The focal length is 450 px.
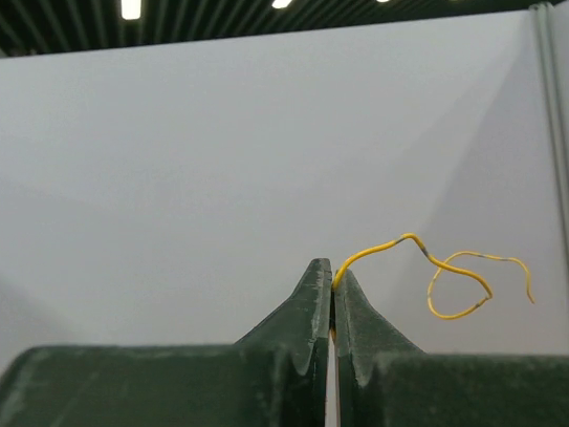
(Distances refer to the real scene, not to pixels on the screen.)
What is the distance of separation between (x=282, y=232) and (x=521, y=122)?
22.13 inches

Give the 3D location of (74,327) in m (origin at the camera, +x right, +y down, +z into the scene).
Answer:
(-0.293, 0.162, 0.669)

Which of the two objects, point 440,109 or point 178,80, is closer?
point 178,80

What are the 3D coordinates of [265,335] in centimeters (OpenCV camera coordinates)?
(-0.3, 2.3, 8.7)

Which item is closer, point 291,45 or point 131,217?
point 131,217

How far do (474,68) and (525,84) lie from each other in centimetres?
13.8

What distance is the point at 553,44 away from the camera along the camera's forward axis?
896 mm

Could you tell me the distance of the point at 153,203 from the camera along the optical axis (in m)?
0.69

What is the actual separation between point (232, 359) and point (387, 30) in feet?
2.80

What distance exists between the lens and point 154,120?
2.255ft

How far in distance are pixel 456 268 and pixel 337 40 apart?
18.76 inches

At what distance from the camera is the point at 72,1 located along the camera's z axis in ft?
8.97

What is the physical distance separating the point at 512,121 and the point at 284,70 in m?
0.49

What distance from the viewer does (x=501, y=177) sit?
0.89m

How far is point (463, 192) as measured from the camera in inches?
33.97

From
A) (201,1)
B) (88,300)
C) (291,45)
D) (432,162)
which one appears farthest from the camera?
(201,1)

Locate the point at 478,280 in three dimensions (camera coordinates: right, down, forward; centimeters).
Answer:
(38.9, 13.5, 86.9)

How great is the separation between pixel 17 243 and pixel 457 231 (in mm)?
731

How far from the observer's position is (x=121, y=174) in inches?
26.68

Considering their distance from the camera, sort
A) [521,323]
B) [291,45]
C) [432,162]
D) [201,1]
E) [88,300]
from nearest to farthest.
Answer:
[88,300]
[291,45]
[432,162]
[521,323]
[201,1]

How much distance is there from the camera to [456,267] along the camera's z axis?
34.09 inches

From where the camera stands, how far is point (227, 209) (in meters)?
0.73

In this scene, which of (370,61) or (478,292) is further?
(478,292)
